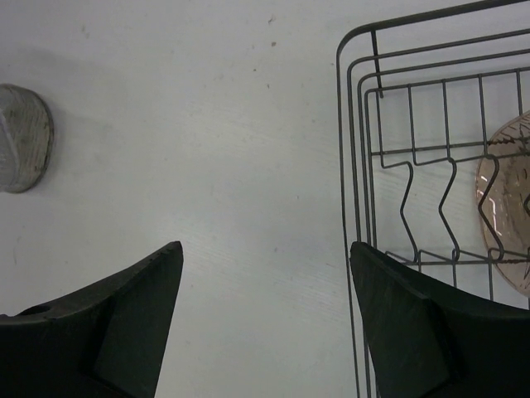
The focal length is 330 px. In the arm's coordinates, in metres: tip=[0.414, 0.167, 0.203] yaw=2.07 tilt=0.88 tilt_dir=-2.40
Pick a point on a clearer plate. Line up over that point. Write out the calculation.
Clearer plate: pixel (507, 213)
Spot straight below the gripper: (320, 224)
Offset right in the picture ≈ 0.177 m
Offset up in the picture ≈ 0.012 m
Picture right, in the arm's axes = (cos(yaw), sin(yaw)) = (cos(2.07), sin(2.07)) = (-0.479, 0.878)
Picture up, in the arm's axes = (-sin(yaw), cos(yaw)) = (-0.878, -0.479)
Move = offset right × picture right + offset up × picture up = 0.177 × (-0.479, 0.878) + 0.012 × (-0.878, -0.479) = (-0.095, 0.150) m
Target = tip + move = (0.414, 0.167) + (-0.095, 0.150) = (0.319, 0.317) m
Length of the move = √((-0.095)² + 0.150²) = 0.178 m
Lined up before moving (within 0.02 m)? 0.178 ≥ 0.02, so no
